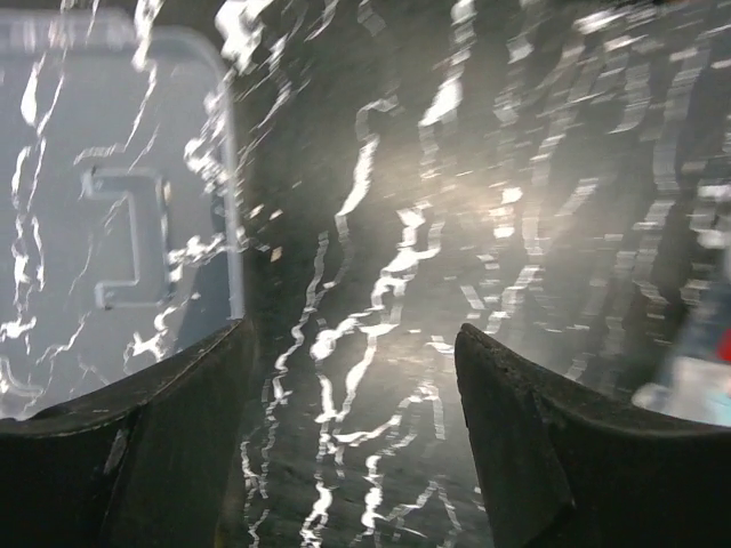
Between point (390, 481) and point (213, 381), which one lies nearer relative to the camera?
point (213, 381)

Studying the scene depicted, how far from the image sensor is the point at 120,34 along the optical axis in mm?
256

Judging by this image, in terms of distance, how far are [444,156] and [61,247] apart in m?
0.240

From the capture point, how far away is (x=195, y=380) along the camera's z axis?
0.331ft

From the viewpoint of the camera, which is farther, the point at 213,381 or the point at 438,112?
the point at 438,112

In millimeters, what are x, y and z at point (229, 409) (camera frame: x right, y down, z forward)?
(-36, 37, 126)

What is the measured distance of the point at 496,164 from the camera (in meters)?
0.268

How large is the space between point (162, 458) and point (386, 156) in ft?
0.717

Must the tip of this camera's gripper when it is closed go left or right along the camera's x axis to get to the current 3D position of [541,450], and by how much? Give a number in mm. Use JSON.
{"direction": "right", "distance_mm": 35}

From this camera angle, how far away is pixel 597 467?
0.203 ft

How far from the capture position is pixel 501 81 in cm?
26.2

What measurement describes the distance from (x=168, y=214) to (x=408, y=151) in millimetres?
149

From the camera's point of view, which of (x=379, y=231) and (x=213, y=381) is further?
(x=379, y=231)

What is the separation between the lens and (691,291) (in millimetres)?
280

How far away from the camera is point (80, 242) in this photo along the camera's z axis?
272mm

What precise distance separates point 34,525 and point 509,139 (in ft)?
0.896

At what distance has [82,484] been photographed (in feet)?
0.198

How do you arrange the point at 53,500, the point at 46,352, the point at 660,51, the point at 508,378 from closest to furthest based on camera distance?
the point at 53,500
the point at 508,378
the point at 660,51
the point at 46,352

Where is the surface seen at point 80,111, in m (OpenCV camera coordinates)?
(-0.164, -0.098, 0.262)

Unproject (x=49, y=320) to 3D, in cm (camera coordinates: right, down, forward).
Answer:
(-19.3, 2.7, 27.8)

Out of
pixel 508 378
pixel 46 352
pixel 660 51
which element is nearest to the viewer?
pixel 508 378

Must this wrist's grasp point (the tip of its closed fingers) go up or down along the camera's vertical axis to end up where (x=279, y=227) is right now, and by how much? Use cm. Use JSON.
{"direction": "up", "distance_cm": 4.9}

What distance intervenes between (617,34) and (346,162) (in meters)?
0.175

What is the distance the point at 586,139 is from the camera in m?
0.267

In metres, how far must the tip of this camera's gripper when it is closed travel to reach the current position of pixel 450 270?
0.142

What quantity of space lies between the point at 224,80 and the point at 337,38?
0.231 feet

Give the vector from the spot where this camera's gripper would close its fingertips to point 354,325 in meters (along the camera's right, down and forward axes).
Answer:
(0.000, 0.012, 0.131)
